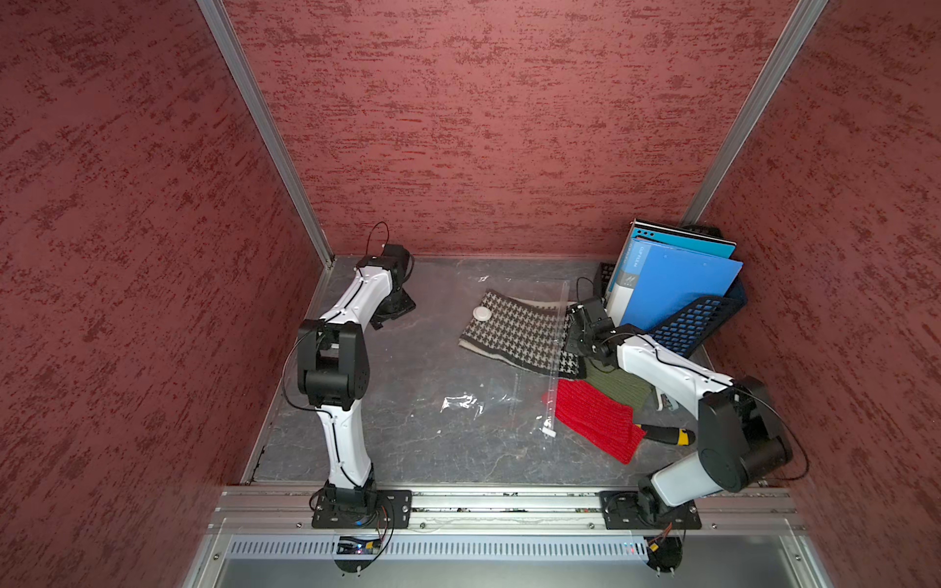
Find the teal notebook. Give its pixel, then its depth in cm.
(659, 232), 87.9 cm
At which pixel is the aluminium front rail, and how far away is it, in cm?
(437, 512), 76.3 cm
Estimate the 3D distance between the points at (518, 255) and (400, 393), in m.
0.62
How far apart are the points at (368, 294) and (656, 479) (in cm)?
61.8
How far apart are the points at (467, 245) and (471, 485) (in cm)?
73.4
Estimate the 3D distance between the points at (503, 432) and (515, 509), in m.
0.16
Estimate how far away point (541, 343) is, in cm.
97.9
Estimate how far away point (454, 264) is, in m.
1.21
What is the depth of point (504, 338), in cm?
100.6
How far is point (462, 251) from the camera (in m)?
1.25
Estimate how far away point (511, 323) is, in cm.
104.0
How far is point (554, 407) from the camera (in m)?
0.86
